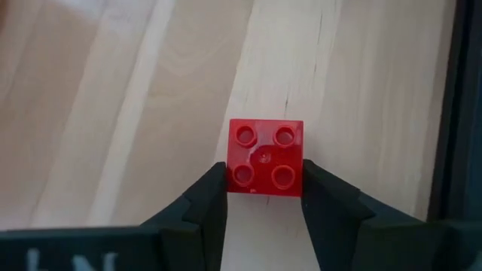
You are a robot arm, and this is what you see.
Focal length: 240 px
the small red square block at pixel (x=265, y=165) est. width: 3 centimetres.
